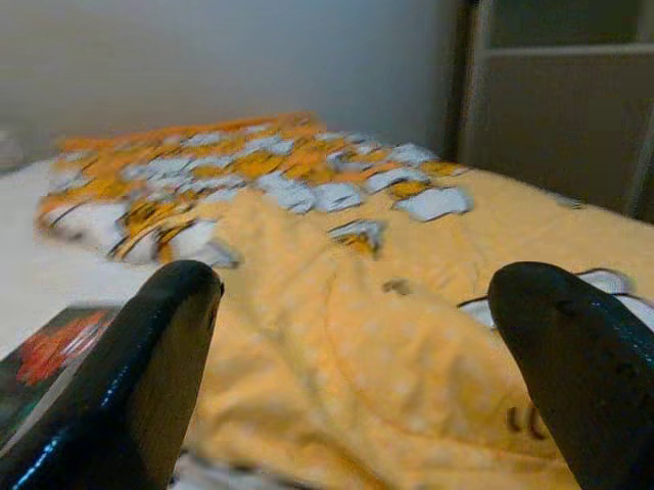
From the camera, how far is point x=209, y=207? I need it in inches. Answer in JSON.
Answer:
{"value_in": 24.8}
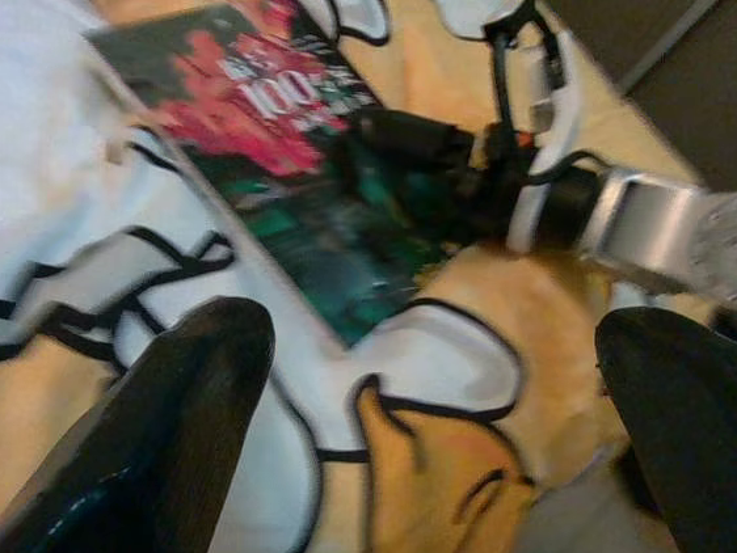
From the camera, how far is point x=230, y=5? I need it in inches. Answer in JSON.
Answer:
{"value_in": 11.6}
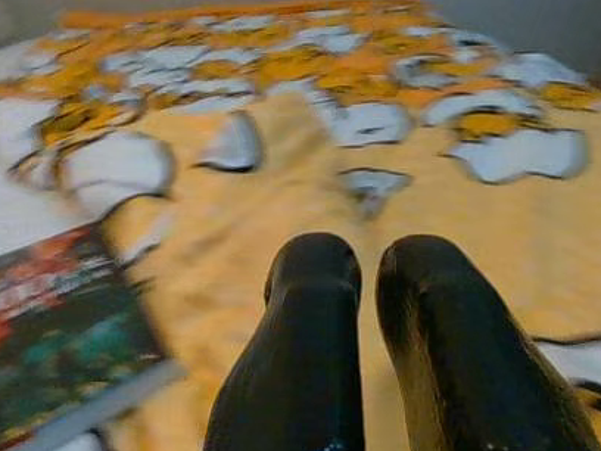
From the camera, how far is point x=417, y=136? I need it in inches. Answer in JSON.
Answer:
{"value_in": 23.1}
